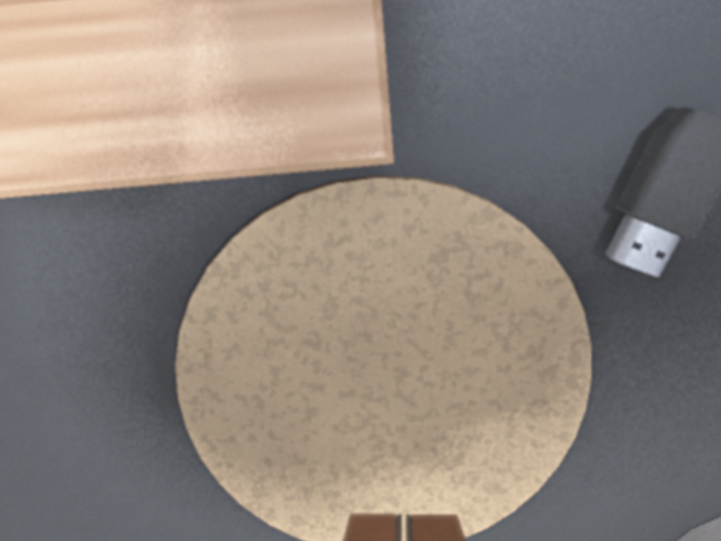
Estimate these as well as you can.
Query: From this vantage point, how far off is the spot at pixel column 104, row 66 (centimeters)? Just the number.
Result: 10.8
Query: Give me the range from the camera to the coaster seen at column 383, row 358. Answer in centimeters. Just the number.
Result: 13.6
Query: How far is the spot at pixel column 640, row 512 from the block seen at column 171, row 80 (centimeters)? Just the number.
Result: 14.1
